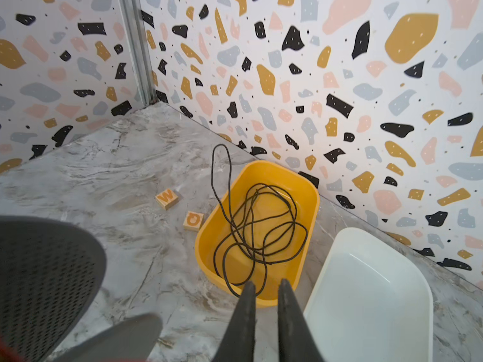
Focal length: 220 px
Q: Given the gripper's current pointing direction, how far ahead of the fingertips is the white tub at (363, 297)? No need to be exact.
A: around 18 cm
Q: how far left right up down to get on the white tub at (363, 297)
No need to be exact.
A: right 17 cm, down 27 cm
Q: Quick one: fingertip distance to the yellow tub at (310, 191)? No need to be exact.
A: around 36 cm
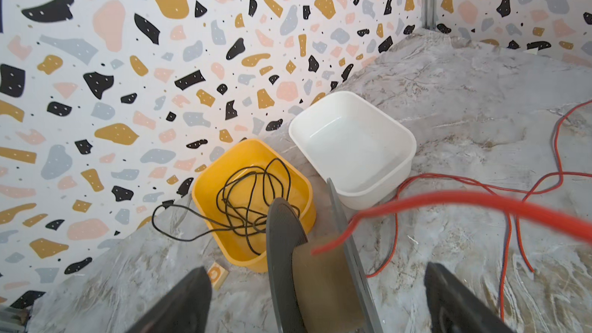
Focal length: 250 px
Q: Given the gripper's current pointing direction, how far ahead of the fingertips is the spool at (286, 252)? No need to be exact.
A: around 12 cm
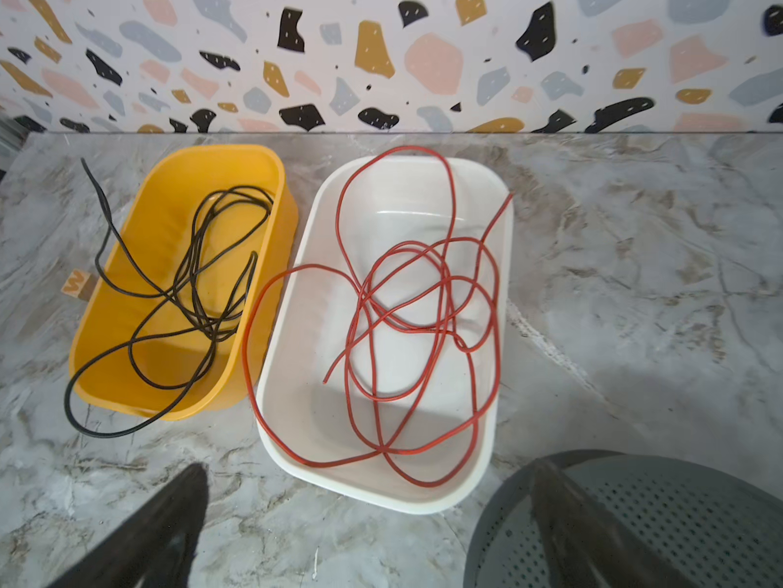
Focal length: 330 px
Q: Given the gripper's current pointing direction, how far ahead of the fingertips is the white tub at (309, 356)? No need to be exact.
A: around 17 cm
